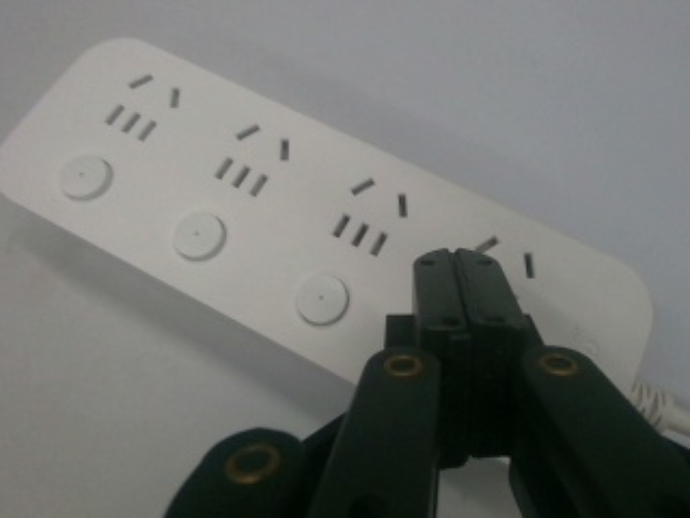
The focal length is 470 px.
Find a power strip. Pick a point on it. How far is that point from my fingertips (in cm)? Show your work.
Where the fingertips would meet: pixel (439, 286), depth ≈ 11.2 cm
Power strip: pixel (272, 206), depth ≈ 14.3 cm
Forward = object depth - fingertip depth = 14.3 - 11.2 = 3.1 cm
Right of the fingertips ≈ -4.8 cm
Down from the fingertips ≈ -2.3 cm
Straight-line distance = √(forward² + right² + down²) = √(3.1² + (-4.8)² + (-2.3)²) = 6.2 cm
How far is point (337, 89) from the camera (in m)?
0.193
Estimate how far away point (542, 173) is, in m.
0.185
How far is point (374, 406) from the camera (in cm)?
6.3
